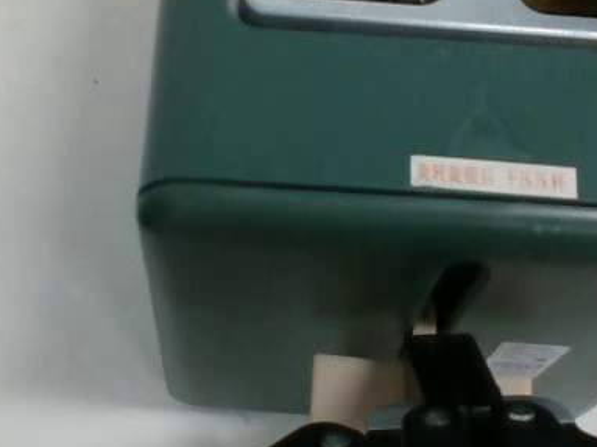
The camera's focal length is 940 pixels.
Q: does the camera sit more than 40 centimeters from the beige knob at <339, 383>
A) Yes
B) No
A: B
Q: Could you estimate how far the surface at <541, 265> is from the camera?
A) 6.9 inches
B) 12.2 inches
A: A
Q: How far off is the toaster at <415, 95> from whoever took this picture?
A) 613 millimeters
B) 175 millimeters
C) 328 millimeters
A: B
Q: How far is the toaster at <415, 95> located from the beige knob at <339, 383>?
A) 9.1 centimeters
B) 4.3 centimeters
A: A
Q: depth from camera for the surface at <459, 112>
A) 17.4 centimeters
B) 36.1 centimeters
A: A
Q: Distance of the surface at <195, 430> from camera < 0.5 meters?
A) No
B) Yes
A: B
